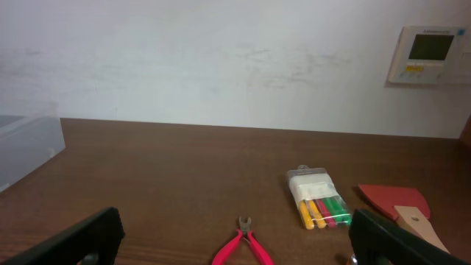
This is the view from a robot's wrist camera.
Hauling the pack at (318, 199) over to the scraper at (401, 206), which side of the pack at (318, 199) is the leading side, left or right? Right
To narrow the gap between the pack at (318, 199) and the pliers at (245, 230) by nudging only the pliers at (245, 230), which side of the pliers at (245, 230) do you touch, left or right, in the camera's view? Left
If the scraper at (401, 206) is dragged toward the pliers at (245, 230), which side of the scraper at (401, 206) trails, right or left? Right
